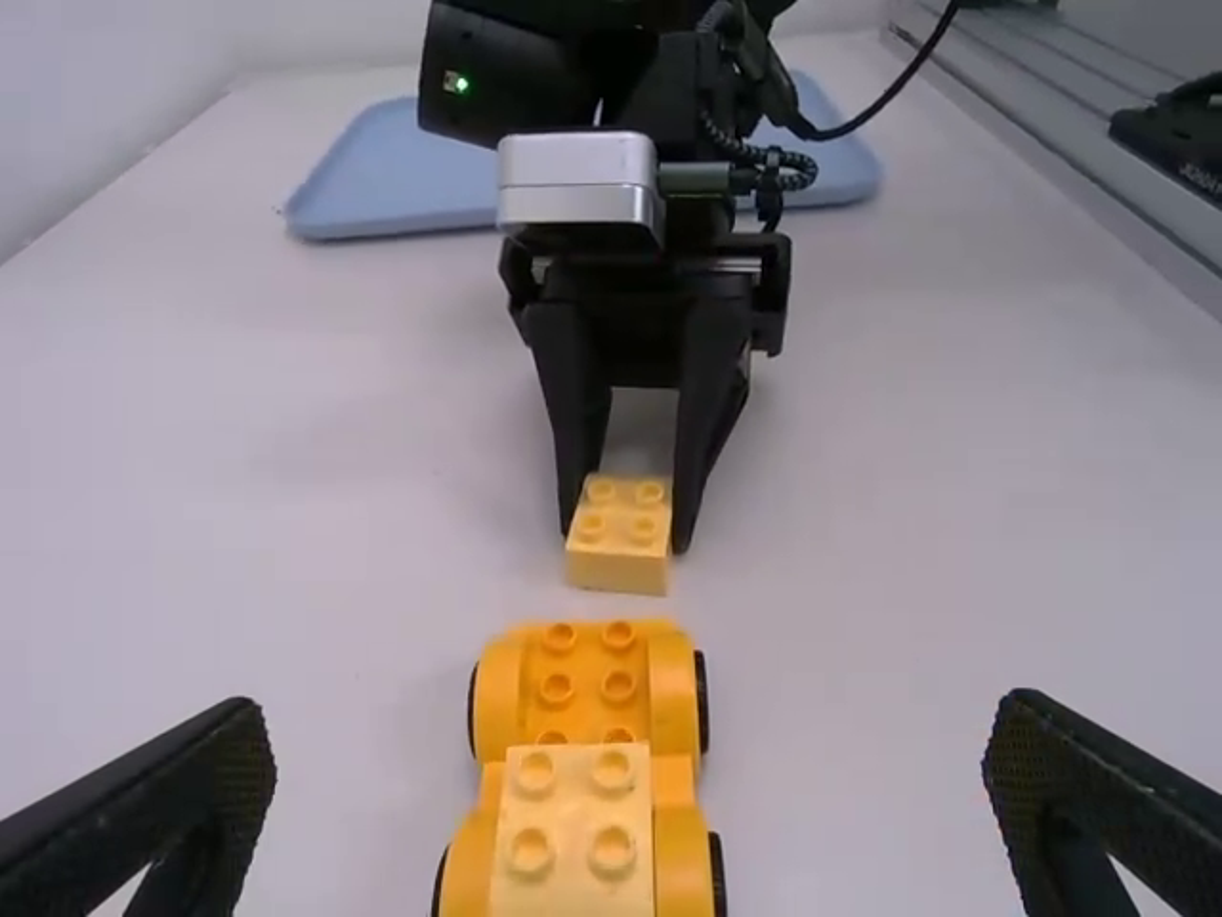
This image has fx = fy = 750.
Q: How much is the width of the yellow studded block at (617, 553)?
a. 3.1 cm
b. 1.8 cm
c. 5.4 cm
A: a
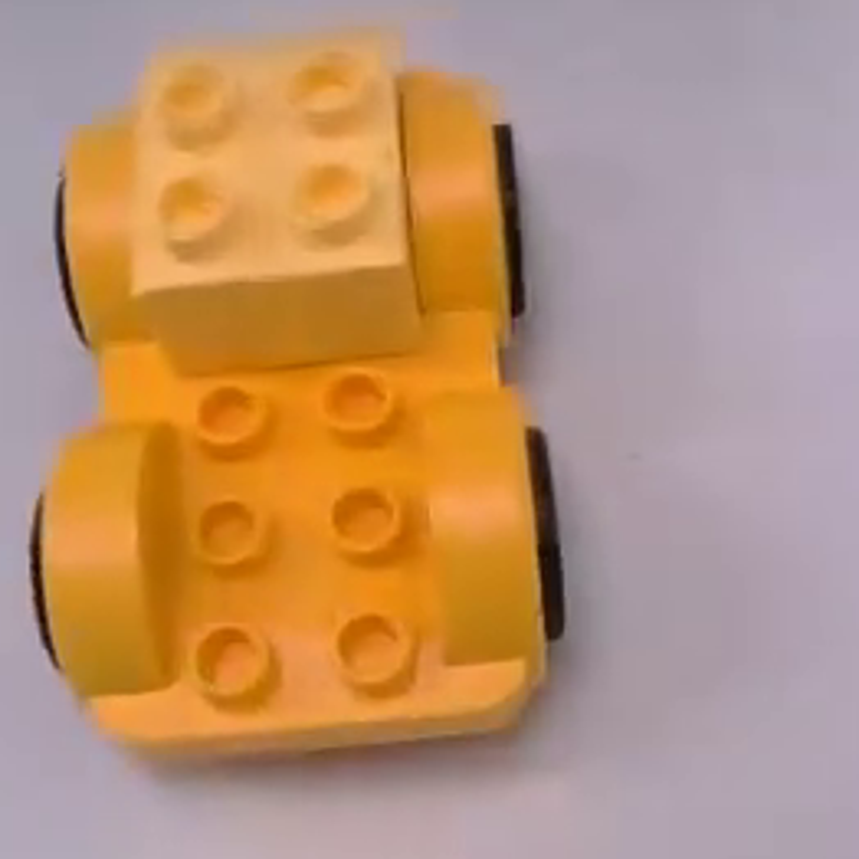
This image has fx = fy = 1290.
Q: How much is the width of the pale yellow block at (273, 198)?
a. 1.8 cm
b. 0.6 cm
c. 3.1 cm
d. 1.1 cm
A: c
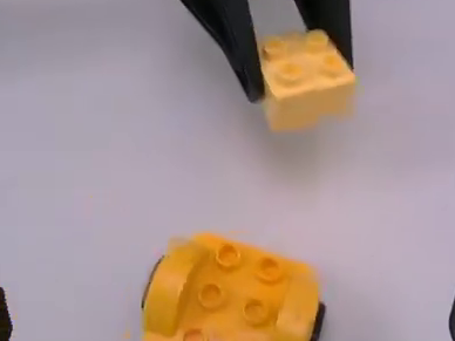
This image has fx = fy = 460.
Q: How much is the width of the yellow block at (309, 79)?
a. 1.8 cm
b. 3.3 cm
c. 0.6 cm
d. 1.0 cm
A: b
